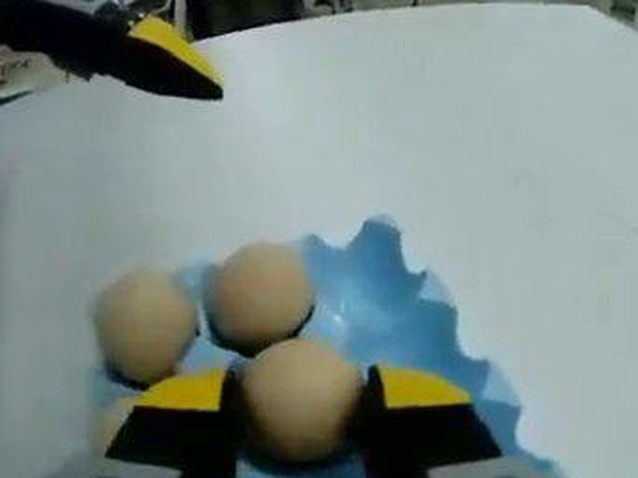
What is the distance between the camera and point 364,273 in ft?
0.587

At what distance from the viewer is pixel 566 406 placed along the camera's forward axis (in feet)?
0.472

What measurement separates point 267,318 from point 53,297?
0.480 feet

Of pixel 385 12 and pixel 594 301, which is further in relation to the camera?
pixel 385 12

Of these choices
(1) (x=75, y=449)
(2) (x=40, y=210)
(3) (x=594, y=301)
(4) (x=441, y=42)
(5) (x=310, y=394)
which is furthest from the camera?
(4) (x=441, y=42)

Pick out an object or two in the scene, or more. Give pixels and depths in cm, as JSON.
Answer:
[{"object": "blue tray", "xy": [411, 305], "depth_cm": 15.7}, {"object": "table", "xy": [597, 157], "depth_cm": 25.8}, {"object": "egg", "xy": [301, 398], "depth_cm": 10.3}]

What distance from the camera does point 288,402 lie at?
0.103 meters

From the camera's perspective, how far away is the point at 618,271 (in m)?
0.188

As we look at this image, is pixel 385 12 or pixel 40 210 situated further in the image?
pixel 385 12

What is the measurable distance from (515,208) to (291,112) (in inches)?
7.39

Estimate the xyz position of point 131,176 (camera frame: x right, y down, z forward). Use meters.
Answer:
(-0.137, -0.043, 0.260)

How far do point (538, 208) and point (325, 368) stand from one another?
0.622 feet

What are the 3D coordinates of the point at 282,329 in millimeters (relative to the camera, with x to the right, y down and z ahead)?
(-13, 33, 137)

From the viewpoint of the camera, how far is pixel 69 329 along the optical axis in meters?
0.177

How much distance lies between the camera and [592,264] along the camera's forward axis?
0.637ft

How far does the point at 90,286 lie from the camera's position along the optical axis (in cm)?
19.6

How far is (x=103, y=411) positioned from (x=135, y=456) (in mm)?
75

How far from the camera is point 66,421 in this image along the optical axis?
5.63 inches
